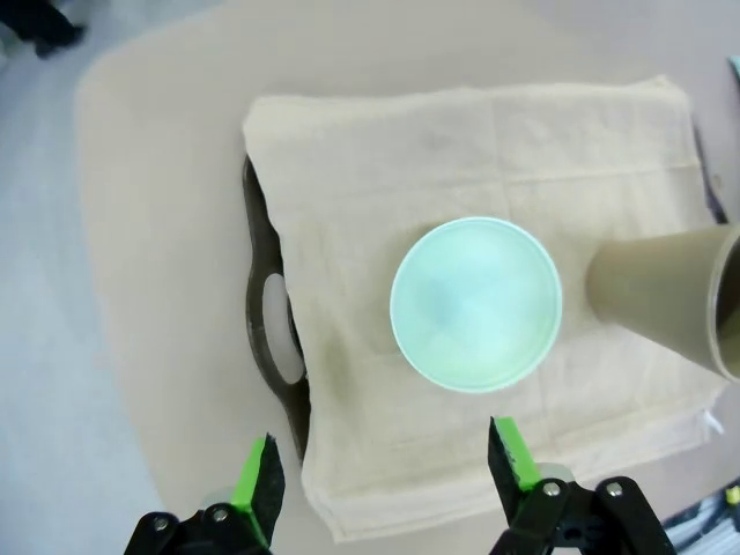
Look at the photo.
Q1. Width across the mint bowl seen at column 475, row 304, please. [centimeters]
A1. 11.8 centimeters.

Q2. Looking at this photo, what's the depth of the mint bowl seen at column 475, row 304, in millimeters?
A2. 299 millimeters.

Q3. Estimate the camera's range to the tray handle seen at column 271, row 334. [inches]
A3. 12.5 inches.

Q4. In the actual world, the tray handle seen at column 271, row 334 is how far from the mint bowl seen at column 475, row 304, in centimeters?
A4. 15.7 centimeters.

